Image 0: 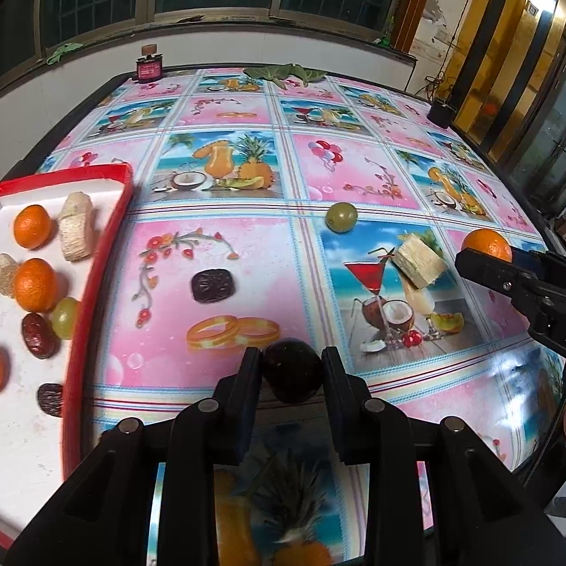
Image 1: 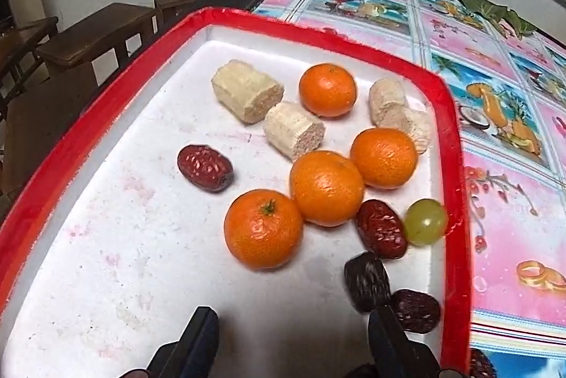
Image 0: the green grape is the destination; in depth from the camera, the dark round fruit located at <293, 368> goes farther
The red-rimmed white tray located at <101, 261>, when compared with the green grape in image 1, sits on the left.
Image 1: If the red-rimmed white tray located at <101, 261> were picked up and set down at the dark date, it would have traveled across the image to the right.
